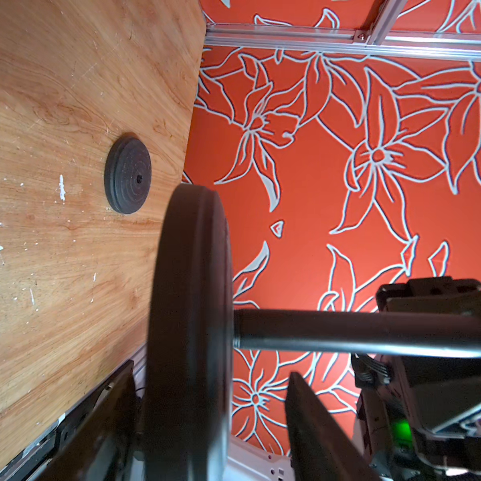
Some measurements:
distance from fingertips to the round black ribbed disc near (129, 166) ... 35.1 cm
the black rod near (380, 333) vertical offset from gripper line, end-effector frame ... up 0.5 cm
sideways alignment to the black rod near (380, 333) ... right 6.9 cm
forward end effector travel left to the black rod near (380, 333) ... 1.8 cm
